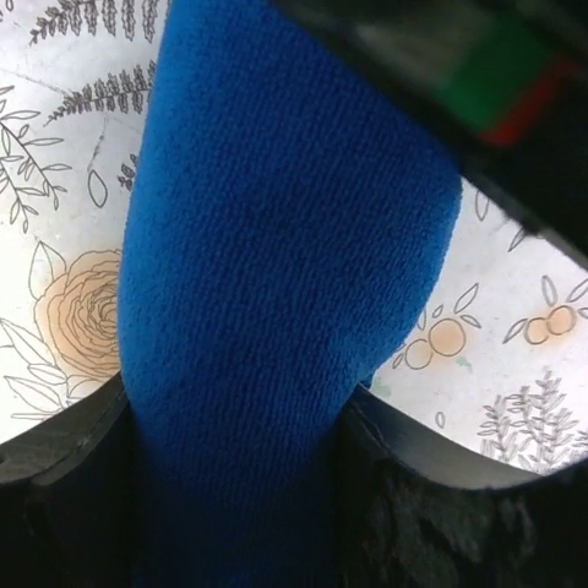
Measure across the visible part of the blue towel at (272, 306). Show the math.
True size ≈ 5.5 cm
Opposite edges: (120, 276), (406, 333)
Size in the image = √((406 - 120)² + (333 - 276)²) = 292 px
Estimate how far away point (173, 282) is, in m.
0.093
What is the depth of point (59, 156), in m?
0.133
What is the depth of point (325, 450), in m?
0.102
